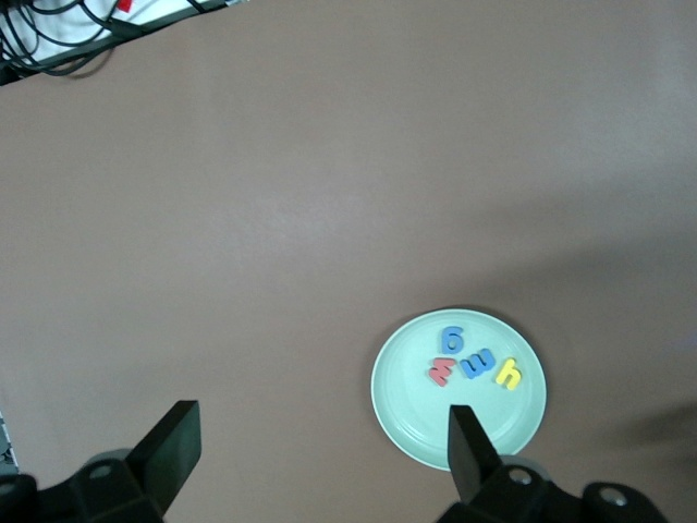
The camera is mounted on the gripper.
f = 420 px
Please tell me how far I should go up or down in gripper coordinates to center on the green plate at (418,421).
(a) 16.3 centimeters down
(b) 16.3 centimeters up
(a)
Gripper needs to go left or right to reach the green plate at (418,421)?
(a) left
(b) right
(b)
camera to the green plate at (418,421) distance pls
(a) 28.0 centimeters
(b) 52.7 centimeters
(b)
